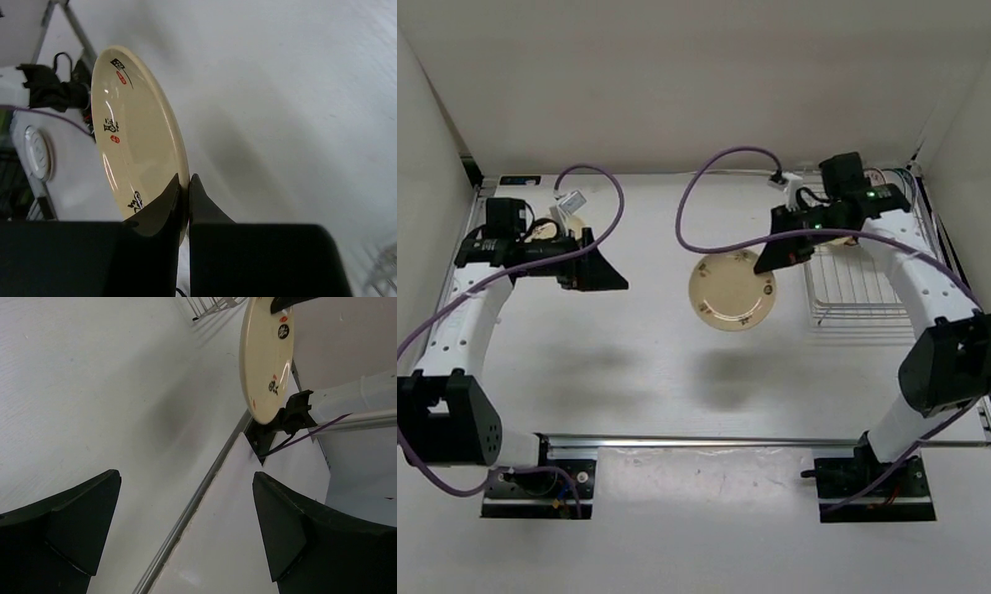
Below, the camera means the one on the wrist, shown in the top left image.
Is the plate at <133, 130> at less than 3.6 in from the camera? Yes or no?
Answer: no
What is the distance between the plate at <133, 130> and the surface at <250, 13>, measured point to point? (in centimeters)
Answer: about 25.7 cm
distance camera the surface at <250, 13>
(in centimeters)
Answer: about 34.0 cm
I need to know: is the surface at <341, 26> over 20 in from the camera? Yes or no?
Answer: no
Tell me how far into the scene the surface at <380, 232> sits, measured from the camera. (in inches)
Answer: about 10.8 in
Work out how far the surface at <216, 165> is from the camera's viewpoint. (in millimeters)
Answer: about 400 mm
